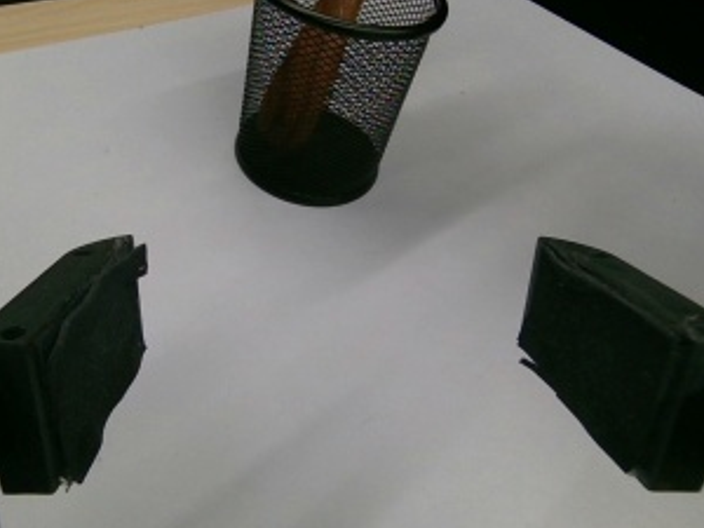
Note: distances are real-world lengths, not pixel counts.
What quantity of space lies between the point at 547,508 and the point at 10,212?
0.846ft

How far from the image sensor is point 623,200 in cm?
34.6

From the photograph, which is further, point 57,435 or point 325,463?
point 325,463

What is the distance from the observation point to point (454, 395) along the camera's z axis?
220 mm

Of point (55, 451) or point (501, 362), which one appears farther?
point (501, 362)

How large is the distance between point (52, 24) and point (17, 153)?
166mm

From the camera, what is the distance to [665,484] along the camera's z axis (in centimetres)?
7.8

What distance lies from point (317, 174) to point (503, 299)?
0.368 feet

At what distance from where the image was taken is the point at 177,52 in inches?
12.98

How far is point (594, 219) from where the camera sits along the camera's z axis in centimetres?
32.6

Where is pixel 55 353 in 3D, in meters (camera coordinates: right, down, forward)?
(-0.040, 0.012, 0.064)

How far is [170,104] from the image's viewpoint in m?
0.295

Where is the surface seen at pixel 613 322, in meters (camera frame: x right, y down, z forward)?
(0.039, 0.009, 0.081)

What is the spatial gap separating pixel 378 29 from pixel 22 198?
0.177 meters

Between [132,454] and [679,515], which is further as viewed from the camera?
[679,515]

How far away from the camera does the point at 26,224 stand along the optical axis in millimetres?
216

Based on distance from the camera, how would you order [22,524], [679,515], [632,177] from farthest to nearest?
[632,177], [679,515], [22,524]

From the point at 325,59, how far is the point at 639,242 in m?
0.225

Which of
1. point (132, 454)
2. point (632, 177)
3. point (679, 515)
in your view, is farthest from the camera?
point (632, 177)

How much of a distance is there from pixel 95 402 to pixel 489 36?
0.473 metres

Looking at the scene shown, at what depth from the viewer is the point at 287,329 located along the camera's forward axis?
0.716ft

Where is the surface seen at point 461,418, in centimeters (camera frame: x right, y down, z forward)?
(4.4, 6.3, 21.3)

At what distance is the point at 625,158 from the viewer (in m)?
0.382
